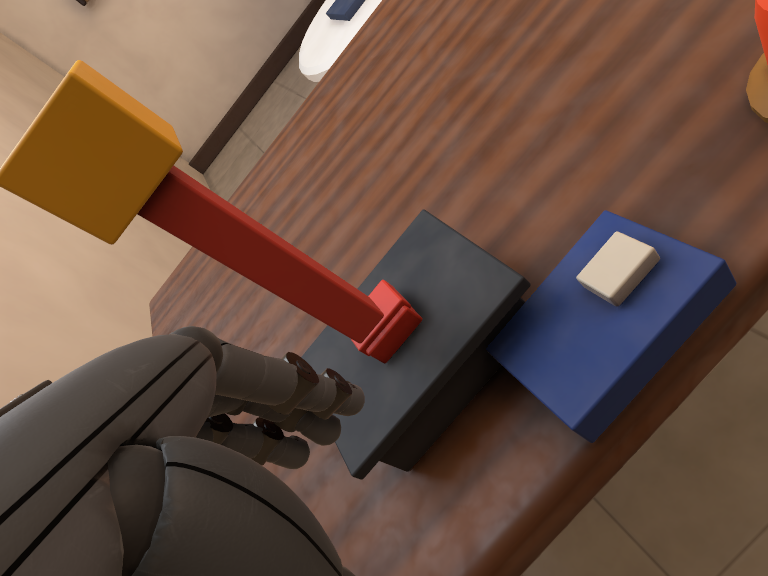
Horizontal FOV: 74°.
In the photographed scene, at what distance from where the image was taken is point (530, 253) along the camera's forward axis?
1.387ft

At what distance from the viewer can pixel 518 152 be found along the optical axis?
49.3cm

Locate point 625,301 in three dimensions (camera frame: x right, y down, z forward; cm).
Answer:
(14.9, 0.8, 31.4)

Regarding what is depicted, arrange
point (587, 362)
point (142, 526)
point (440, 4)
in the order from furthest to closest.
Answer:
point (440, 4)
point (587, 362)
point (142, 526)

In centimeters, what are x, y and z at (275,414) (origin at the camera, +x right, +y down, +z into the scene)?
(-3.6, 4.2, 16.9)

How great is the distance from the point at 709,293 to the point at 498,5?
513 mm

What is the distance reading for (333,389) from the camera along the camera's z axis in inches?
6.37

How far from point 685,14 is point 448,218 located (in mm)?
264

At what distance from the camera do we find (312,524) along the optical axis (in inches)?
3.27

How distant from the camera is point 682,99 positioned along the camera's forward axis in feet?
1.293

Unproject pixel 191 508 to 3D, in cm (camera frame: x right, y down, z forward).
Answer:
(-2.6, 3.0, 7.0)

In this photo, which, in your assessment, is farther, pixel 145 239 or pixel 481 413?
pixel 145 239

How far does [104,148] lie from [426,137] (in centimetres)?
45.7

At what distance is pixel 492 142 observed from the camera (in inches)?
20.75

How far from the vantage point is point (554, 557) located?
3.363 ft

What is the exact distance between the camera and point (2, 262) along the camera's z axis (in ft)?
3.905

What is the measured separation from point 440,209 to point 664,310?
10.84 inches

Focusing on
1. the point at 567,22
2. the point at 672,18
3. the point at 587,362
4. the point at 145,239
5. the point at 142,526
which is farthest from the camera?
the point at 145,239

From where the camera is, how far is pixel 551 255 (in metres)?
0.407

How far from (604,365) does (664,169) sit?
6.66 inches

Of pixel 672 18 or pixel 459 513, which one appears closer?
pixel 459 513

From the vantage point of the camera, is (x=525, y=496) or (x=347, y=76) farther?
(x=347, y=76)

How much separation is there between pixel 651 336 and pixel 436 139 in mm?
380
